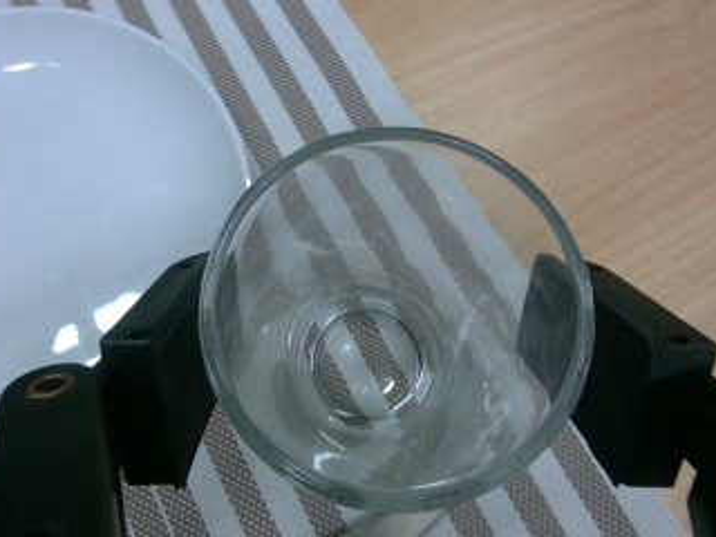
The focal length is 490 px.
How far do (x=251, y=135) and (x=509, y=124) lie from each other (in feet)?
0.373

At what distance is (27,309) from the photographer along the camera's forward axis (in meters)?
0.184

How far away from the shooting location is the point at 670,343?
0.237 feet

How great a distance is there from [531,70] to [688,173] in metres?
0.081

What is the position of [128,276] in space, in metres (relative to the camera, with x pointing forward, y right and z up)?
(0.188, -0.091, -0.003)

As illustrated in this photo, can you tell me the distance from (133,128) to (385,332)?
136 millimetres

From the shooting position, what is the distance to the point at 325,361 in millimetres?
179

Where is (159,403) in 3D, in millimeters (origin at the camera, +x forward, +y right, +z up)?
(72, -30, -21)

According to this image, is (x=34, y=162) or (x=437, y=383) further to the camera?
(x=34, y=162)

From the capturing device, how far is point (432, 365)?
172 mm

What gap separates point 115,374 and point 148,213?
0.452 feet

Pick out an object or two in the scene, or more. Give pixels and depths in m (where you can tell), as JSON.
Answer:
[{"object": "clear glass", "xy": [399, 321]}, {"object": "striped placemat", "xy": [312, 68], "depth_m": 0.219}, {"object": "white plate", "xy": [21, 202], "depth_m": 0.194}]

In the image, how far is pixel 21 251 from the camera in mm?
189

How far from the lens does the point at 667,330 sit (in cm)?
7.5

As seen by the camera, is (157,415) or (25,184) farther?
(25,184)

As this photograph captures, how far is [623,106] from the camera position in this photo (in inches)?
8.69

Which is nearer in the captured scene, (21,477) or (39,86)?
(21,477)

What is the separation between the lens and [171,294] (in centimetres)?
8.3
